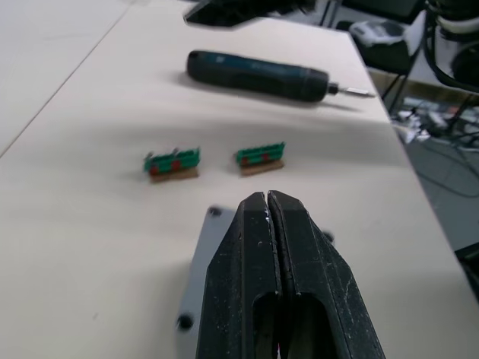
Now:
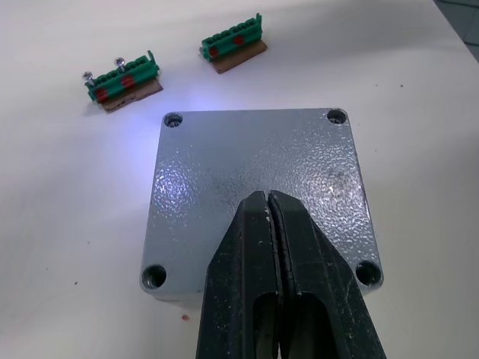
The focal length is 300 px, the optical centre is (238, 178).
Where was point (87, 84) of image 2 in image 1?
[145, 159]
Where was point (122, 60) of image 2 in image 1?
[177, 149]
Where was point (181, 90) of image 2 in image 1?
[213, 181]
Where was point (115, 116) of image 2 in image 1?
[159, 187]
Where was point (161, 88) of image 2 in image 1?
[197, 175]
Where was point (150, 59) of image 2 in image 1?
[195, 153]
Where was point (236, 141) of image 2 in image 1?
hidden
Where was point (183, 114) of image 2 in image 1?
[223, 206]
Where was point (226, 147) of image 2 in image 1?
hidden
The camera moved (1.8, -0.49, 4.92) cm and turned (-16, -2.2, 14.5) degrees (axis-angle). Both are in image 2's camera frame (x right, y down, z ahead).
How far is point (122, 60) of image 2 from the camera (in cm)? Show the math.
In image 1: (177, 149)
Lens distortion: small
With the camera's turn undone = (177, 149) rotated by (16, 2.2, -14.5) degrees = (169, 77)
Disparity in x = 169 − 122 = 47 px
Pixels from centre = 169 − 238 = -69 px
Depth = (focal length × move right − pixels from centre × move ahead) / disparity = (300 × 1.8 − (-69) × 4.92) / 47 = (540 − (-339.48)) / 47 = 879.48 / 47 = 18.7 cm
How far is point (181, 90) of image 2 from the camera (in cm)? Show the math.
In image 1: (213, 181)
Lens distortion: small
With the camera's turn undone = (213, 181) rotated by (16, 2.2, -14.5) degrees = (215, 101)
Disparity in x = 215 − 181 = 34 px
Pixels from centre = 215 − 238 = -23 px
Depth = (focal length × move right − pixels from centre × move ahead) / disparity = (300 × 1.8 − (-23) × 4.92) / 34 = (540 − (-113.16)) / 34 = 653.16 / 34 = 19.2 cm
